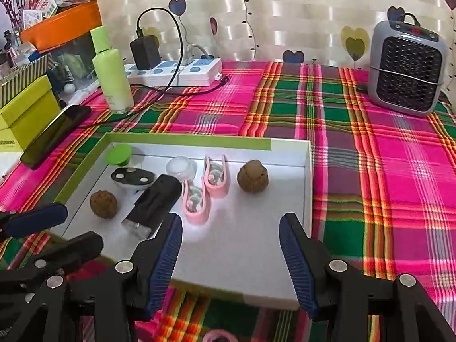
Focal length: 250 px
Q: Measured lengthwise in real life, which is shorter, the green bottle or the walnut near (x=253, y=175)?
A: The walnut.
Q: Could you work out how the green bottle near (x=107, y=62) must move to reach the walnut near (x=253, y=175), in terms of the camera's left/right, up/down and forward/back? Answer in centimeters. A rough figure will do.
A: Right by 21 centimeters, then down by 16 centimeters, then back by 11 centimeters.
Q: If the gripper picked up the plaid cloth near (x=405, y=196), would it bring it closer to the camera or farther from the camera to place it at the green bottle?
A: Farther.
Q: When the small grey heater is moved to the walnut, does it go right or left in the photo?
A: Left.
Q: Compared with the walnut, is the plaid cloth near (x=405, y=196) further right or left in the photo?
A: Right.
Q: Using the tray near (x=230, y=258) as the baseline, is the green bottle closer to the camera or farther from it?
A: Farther.
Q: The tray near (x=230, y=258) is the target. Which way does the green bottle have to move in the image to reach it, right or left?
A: Right.
